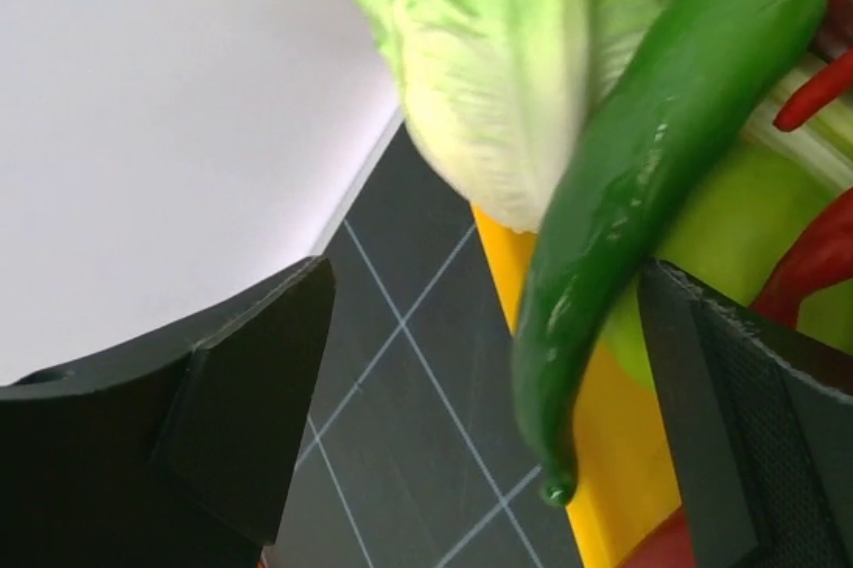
Prompt: After the pepper at pixel <666, 145> and the lettuce trade places, the pepper at pixel <666, 145> ends up on which side of where it started in the image, left or right?
Response: Left.

Prompt: Of the lettuce or the pepper at pixel <666, 145>, which one would someone be wrong to call the one on the right in this photo?
Response: The lettuce.

Prompt: A horizontal line sweeps up the photo from the bottom edge. Which of the lettuce or the pepper at pixel <666, 145> does it touch first?
Response: The pepper.

Prompt: Scanning this photo from top to bottom, which of the lettuce or the pepper at pixel <666, 145> do you reach last?
Response: The pepper.

